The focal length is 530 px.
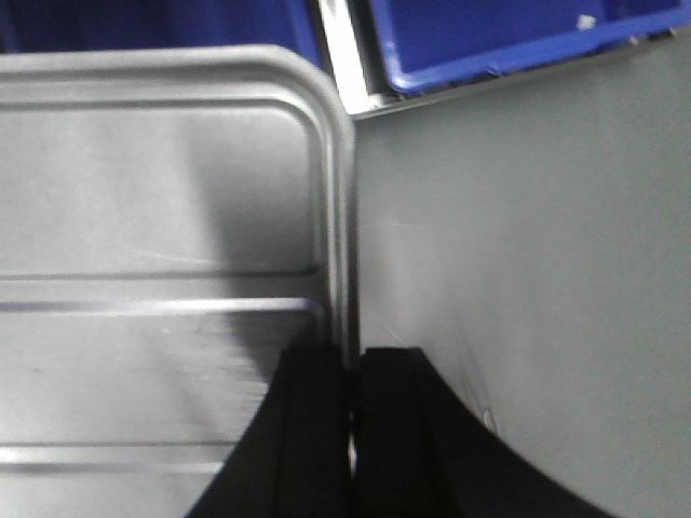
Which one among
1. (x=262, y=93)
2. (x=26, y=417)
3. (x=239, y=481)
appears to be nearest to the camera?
(x=239, y=481)

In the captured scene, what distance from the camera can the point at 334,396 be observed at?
9.3 cm

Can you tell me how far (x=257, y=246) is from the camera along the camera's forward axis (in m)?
0.118

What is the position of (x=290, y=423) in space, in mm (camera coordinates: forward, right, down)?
(86, -9, 29)

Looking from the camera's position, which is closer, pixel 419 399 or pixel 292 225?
pixel 419 399

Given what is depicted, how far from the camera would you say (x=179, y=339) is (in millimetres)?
129

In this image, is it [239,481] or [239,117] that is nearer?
[239,481]

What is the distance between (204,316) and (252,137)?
0.044 metres

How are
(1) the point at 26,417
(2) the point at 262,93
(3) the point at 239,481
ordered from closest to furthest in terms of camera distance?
(3) the point at 239,481
(2) the point at 262,93
(1) the point at 26,417

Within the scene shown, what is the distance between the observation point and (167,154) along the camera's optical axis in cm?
11.4

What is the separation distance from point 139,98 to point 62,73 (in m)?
0.015

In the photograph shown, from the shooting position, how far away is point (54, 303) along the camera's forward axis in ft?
0.419

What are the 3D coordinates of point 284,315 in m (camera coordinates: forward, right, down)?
(0.126, -0.014, 0.018)

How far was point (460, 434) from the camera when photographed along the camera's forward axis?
0.262 feet

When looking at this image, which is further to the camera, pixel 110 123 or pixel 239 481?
pixel 110 123

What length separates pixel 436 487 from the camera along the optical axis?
74 millimetres

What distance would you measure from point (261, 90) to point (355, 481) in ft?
0.249

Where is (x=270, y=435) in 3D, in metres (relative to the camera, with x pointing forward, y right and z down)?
(0.083, -0.011, 0.030)

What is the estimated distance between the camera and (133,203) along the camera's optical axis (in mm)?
116

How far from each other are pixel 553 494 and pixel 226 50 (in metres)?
0.090

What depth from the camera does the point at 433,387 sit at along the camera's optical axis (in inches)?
3.71

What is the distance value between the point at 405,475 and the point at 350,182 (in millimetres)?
60

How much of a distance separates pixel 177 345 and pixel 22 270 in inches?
1.49
